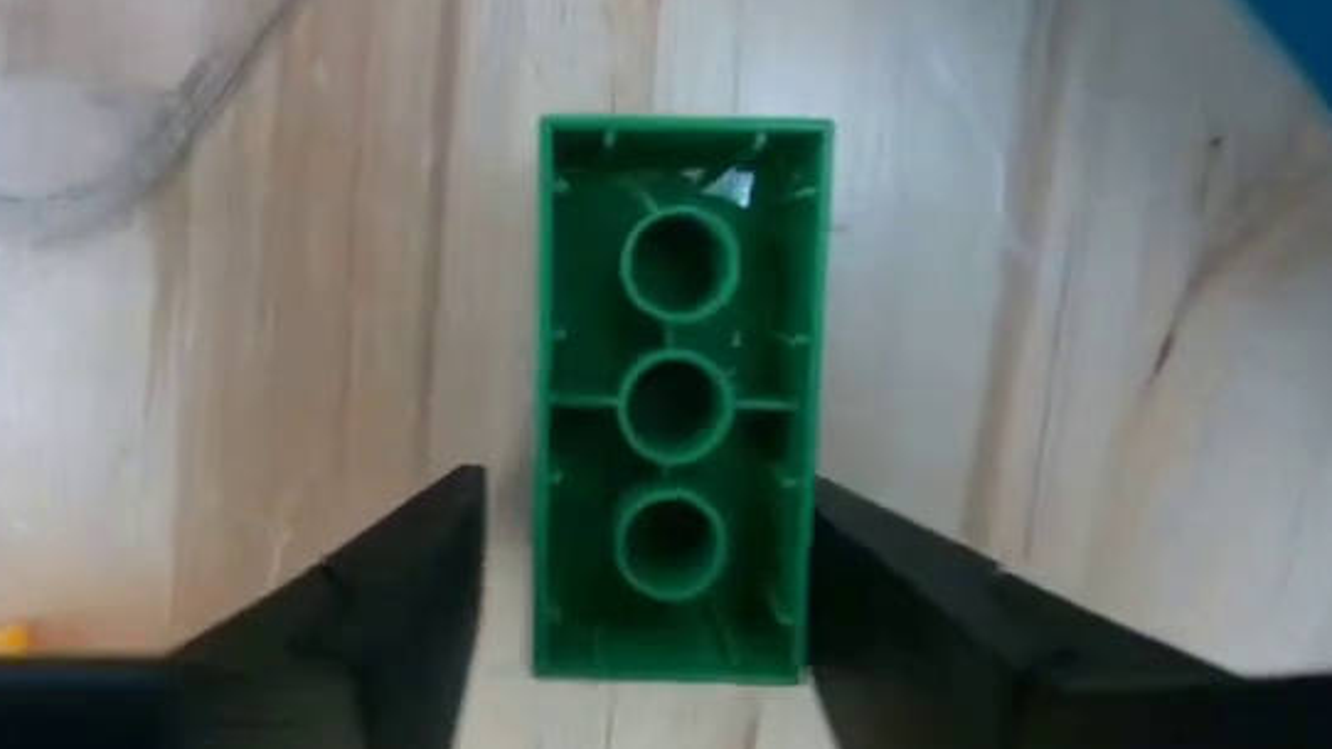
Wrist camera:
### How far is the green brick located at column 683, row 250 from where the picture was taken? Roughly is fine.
0.09 metres

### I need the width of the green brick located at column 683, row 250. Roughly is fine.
0.03 metres

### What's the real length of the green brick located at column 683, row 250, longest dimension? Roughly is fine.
0.06 metres

